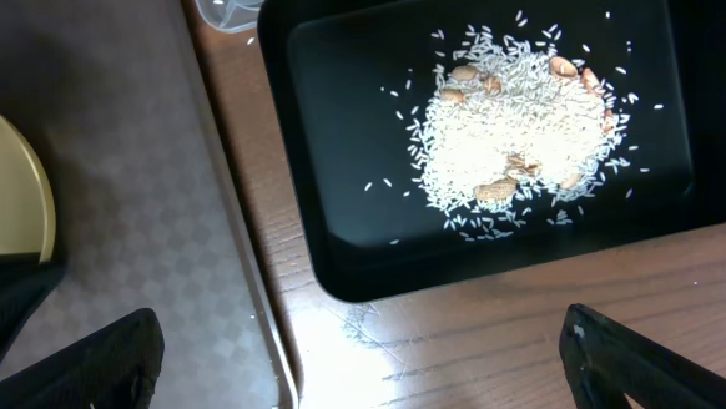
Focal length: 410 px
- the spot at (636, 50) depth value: 10.5 in
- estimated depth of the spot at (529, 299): 11.2 in
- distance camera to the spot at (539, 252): 10.4 in
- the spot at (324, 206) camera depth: 10.7 in
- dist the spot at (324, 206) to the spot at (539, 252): 5.6 in
